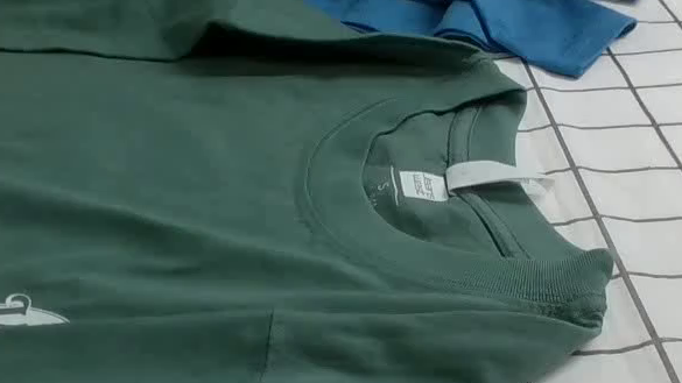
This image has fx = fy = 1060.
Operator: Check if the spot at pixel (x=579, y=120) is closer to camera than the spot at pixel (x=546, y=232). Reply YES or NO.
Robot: NO
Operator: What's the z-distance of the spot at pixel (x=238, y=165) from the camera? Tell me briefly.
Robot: 472 millimeters or so.
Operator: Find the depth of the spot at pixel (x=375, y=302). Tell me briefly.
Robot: About 384 millimeters.
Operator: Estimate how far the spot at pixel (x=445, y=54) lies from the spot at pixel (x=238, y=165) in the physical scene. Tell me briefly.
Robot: Around 129 millimeters, point to point.
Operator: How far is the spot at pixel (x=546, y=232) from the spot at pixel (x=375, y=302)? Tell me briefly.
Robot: Somewhere around 87 millimeters.
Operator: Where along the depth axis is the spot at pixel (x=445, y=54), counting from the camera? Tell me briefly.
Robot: 532 millimeters from the camera.
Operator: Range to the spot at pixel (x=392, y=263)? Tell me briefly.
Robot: Depth: 409 millimeters.
